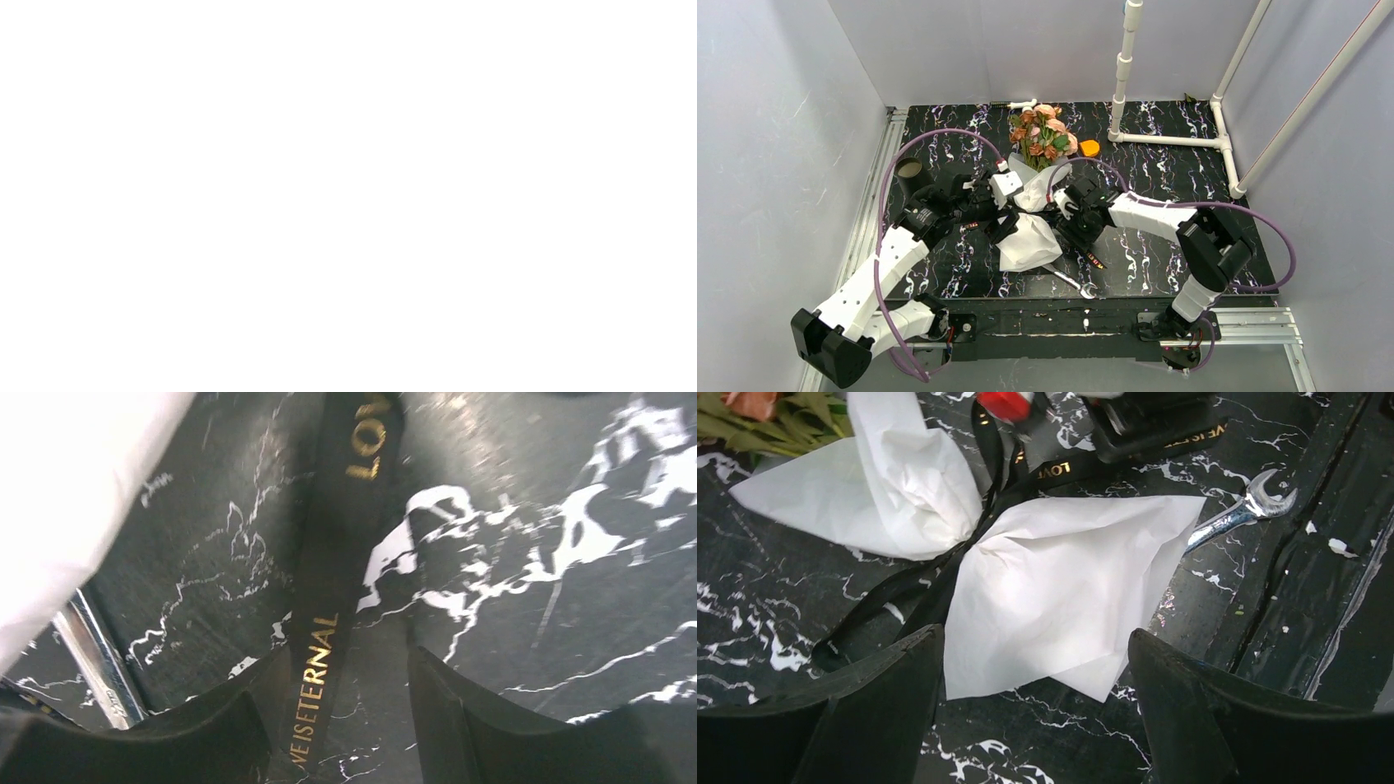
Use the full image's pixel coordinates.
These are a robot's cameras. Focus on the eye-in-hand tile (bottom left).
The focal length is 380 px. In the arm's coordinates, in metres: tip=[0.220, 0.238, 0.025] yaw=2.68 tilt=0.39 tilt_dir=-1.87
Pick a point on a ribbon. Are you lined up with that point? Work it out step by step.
Ribbon: pixel (318, 653)
Where the gripper would land: (349, 639)
Offset right in the picture ≈ -0.014 m
Offset up in the picture ≈ -0.008 m
Picture right, in the arm's axes = (cos(yaw), sin(yaw)) = (cos(2.68), sin(2.68)) = (-0.895, 0.445)
Picture up, in the arm's axes = (-sin(yaw), cos(yaw)) = (-0.445, -0.895)
Move = offset right × picture right + offset up × picture up = -0.014 × (-0.895, 0.445) + (-0.008) × (-0.445, -0.895) = (0.016, 0.001) m
Target = tip + move = (0.220, 0.238) + (0.016, 0.001) = (0.236, 0.239) m
Length of the move = √(0.016² + 0.001²) = 0.016 m
Lined up (within 0.02 m)? 0.016 < 0.02, so yes
